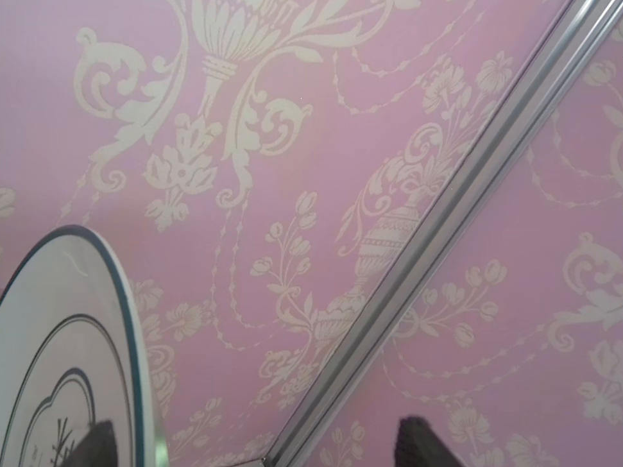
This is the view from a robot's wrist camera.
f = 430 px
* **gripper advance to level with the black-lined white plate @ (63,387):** 75 millimeters
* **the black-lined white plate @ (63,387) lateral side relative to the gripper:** left
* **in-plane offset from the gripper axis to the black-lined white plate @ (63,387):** left by 83 millimeters, down by 70 millimeters
